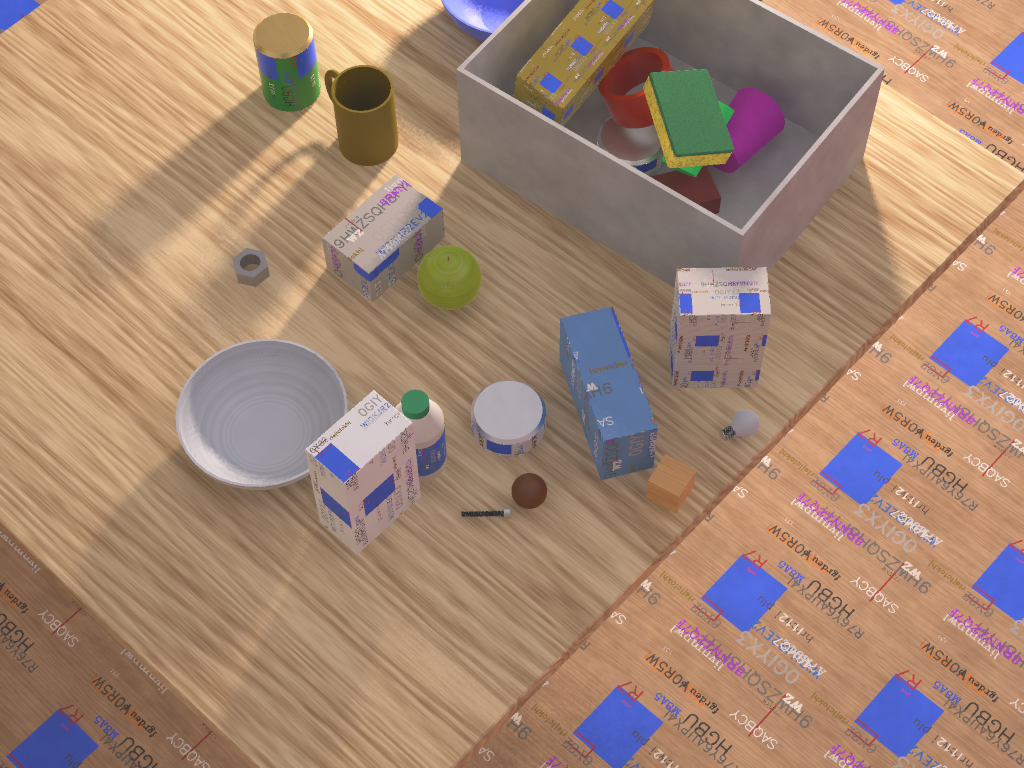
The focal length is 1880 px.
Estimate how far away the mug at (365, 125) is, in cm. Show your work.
Physical size ≈ 12.2 cm
Edges: (356, 66), (371, 165)
Size in the image = √((371 − 356)² + (165 − 66)²) = 100 px
Distance = focal length × physical size ÷ size in the image = 1880 × 12.2 ÷ 100 = 229.4 cm
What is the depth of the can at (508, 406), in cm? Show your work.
Physical size ≈ 8.8 cm
Edges: (508, 380), (508, 455)
Size in the image = 455 − 380 = 75 px
Distance = focal length × physical size ÷ size in the image = 1880 × 8.8 ÷ 75 = 220.6 cm
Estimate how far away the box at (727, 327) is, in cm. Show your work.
Physical size ≈ 10.8 cm
Edges: (670, 327), (768, 327)
Size in the image = 768 − 670 = 98 px
Distance = focal length × physical size ÷ size in the image = 1880 × 10.8 ÷ 98 = 207.2 cm
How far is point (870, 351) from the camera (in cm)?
315.3
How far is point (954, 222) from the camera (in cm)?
228.6
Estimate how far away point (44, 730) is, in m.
2.819
